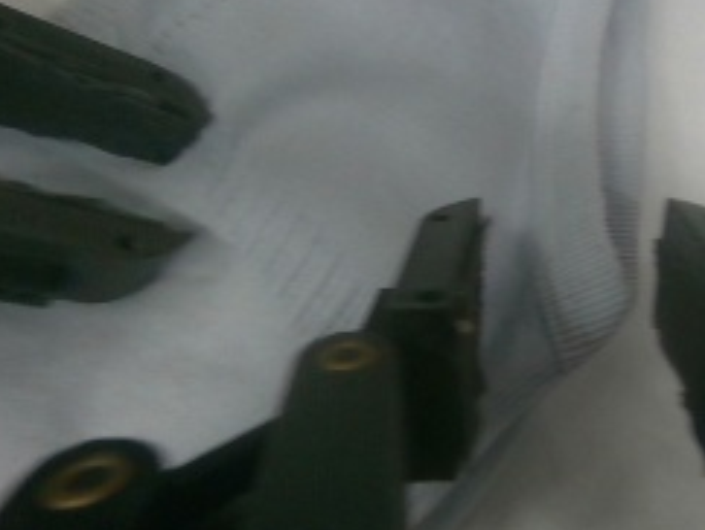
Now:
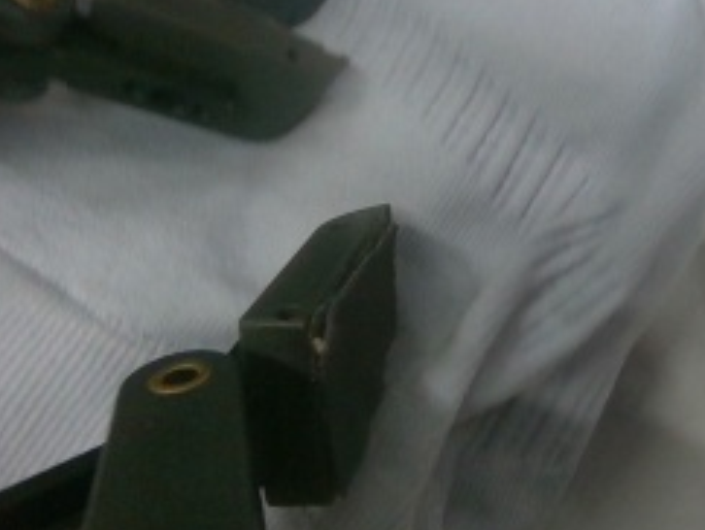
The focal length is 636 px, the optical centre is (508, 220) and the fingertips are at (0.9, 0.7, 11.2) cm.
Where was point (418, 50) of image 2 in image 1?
[282, 224]
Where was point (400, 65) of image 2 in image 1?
[264, 234]
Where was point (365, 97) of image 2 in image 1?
[224, 261]
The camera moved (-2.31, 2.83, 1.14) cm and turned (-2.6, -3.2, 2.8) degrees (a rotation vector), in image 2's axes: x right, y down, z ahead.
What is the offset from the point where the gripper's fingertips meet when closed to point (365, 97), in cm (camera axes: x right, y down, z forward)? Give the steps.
In image 1: (224, 261)
Lens distortion: small
Corrected for the turn = (224, 261) rotated by (2.6, 3.2, -2.8) degrees = (268, 244)
Disparity in y = 244 - 97 = 147 px
Pixels from centre = 244 - 220 = 24 px
Depth = (focal length × move down - pixels from centre × move ahead) / disparity = (636 × 2.83 - 24 × 1.14) / 147 = (1799.88 - 27.36) / 147 = 1772.52 / 147 = 12.1 cm
Right of the camera = (x - centre x) × depth / focal length = (365 - 508) × 12.1 / 636 = -2.7 cm
Down from the camera = (y - centre y) × depth / focal length = (97 - 220) × 12.1 / 636 = -2.3 cm
From the fingertips = (right, down, depth) - fingertips = (-2.7, -2.3, 12.1) - (0.9, 0.7, 11.2) = (-3.6, -3.0, 0.9) cm
Would closing now pinch that exact spot? no
